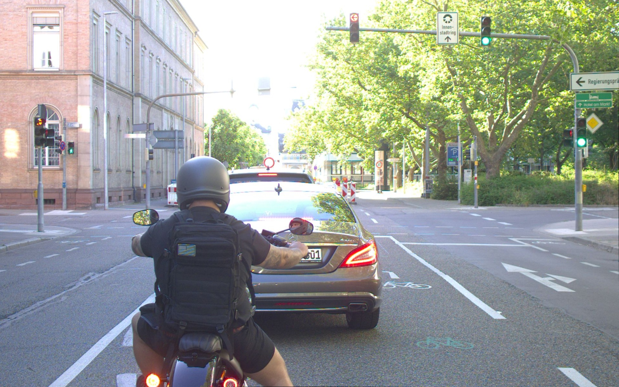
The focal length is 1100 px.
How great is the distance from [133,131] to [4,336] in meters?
47.1

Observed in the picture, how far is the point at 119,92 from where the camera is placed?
53.2 metres

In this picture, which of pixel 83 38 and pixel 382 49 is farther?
pixel 382 49

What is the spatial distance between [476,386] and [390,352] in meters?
1.64

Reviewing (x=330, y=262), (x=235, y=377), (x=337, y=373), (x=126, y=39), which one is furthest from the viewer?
(x=126, y=39)

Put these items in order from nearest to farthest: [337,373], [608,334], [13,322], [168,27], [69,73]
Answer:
[337,373] → [608,334] → [13,322] → [69,73] → [168,27]

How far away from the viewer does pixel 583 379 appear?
8.37 metres

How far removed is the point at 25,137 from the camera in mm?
48367

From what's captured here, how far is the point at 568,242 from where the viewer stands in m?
26.4

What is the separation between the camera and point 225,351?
492 centimetres

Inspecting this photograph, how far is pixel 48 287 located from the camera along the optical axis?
15425 mm

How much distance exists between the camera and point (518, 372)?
865cm

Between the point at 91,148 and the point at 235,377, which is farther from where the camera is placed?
the point at 91,148

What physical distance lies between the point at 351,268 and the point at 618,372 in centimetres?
233

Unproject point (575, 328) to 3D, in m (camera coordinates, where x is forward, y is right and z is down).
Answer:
(11.16, 2.71, 1.39)

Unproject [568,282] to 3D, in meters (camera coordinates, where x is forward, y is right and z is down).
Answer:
(16.11, 3.81, 1.35)

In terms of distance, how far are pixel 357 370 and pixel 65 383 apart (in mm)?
2224

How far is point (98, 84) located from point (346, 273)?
40052 mm

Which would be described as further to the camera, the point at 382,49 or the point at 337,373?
the point at 382,49

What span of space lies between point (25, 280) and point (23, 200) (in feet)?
108

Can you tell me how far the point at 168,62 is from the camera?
228 feet

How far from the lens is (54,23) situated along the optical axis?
4844cm

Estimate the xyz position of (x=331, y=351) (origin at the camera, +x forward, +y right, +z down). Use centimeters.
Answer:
(954, 21, 139)
